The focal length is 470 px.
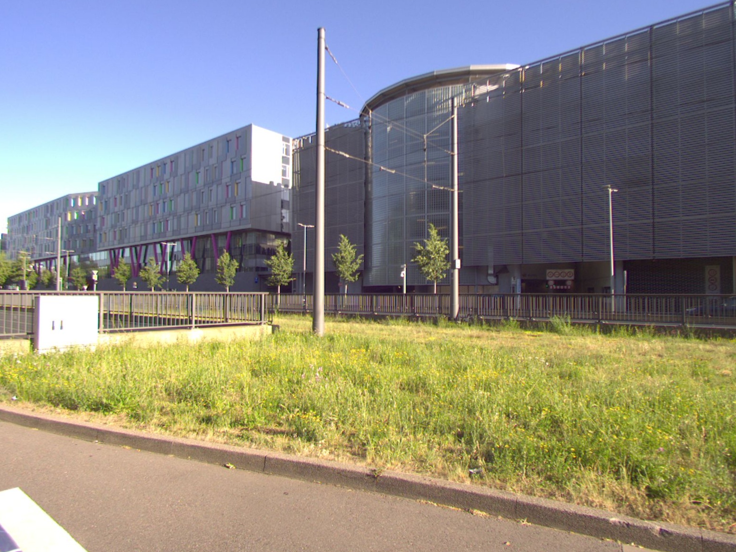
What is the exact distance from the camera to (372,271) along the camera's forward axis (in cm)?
5768

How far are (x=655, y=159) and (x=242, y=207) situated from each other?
56470 millimetres

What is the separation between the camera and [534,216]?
149 feet

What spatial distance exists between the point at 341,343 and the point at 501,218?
126 feet

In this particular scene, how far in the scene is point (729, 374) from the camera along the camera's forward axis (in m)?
8.29

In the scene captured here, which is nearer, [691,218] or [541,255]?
[691,218]

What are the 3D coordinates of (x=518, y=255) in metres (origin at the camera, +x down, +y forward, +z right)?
(-1.87, 46.06, 14.37)

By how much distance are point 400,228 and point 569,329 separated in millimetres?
38025

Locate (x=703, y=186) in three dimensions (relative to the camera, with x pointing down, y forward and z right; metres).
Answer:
(-6.65, 37.31, 25.62)

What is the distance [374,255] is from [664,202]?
29.5 meters

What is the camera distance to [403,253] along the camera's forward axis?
5340 cm

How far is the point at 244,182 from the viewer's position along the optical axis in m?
74.8

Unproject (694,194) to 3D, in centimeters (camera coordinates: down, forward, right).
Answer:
(-609, 3756, 2512)

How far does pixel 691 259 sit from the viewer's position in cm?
3936

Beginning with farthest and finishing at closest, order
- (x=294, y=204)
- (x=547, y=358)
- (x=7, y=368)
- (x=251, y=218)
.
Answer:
(x=251, y=218) > (x=294, y=204) > (x=547, y=358) > (x=7, y=368)

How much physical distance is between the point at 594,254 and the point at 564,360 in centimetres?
3746

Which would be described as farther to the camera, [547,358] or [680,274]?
[680,274]

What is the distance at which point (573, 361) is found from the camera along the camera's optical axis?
921cm

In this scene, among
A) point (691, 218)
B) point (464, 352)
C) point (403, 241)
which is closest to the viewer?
point (464, 352)

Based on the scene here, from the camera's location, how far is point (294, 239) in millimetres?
66411

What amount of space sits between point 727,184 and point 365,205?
35497 mm

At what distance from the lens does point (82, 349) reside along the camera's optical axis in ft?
32.6

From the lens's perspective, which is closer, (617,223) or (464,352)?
(464,352)
